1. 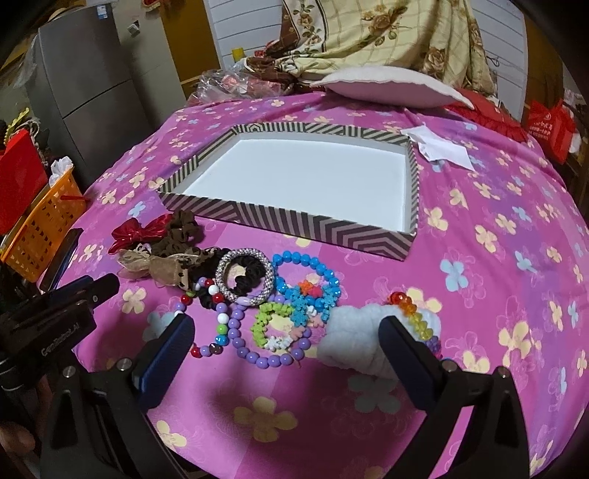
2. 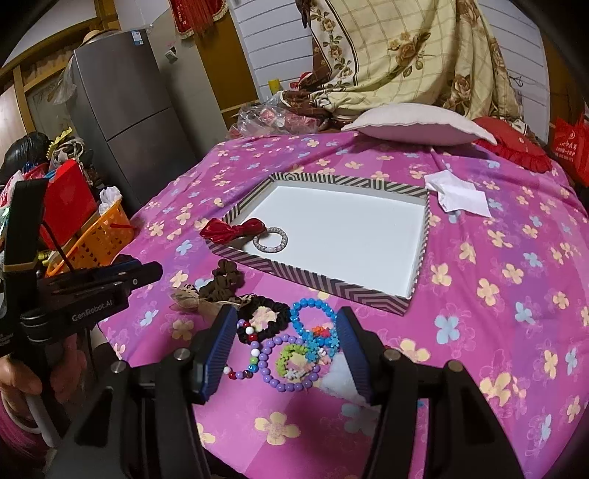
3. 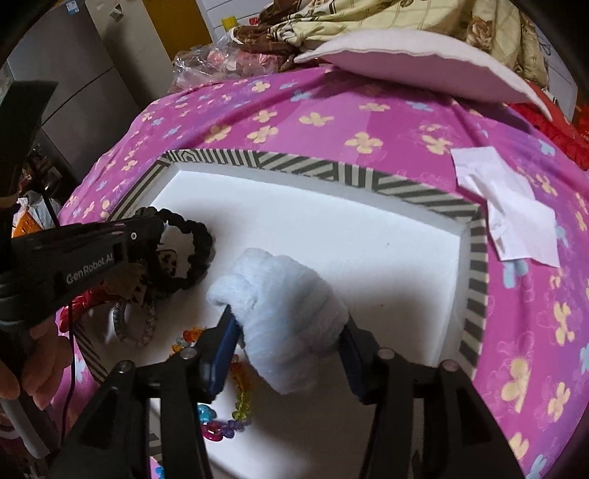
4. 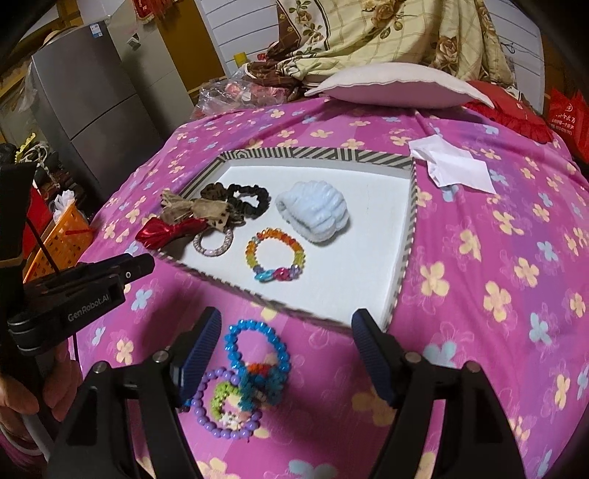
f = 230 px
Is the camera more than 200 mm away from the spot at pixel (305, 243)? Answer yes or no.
Yes.
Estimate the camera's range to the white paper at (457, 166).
~231 mm.
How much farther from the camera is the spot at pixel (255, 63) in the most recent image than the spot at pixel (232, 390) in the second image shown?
509 mm.
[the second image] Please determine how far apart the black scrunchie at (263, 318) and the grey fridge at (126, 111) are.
~1394 mm.
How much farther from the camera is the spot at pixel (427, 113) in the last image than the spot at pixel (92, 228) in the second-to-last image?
255 mm.
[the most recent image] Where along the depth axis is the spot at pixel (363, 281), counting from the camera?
~196 mm.
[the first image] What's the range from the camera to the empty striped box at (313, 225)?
~205 mm.
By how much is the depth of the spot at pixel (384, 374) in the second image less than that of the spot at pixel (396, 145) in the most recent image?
257 mm.
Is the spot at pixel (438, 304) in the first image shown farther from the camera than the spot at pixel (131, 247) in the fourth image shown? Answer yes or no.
No.
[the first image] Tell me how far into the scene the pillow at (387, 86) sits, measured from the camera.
~389 mm.
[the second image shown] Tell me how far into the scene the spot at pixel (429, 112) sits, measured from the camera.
~404 mm.
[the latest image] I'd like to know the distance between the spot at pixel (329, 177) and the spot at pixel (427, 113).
~353 mm.
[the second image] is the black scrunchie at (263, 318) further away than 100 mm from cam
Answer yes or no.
Yes.
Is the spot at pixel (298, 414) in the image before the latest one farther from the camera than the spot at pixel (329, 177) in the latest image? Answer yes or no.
No.
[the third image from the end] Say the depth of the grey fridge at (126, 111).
~865 mm.
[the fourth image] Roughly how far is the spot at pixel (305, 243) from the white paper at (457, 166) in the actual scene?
~248 mm.
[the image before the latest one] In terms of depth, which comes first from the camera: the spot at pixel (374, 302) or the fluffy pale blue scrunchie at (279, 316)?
The fluffy pale blue scrunchie at (279, 316).
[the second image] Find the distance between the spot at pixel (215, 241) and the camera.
~343 mm.
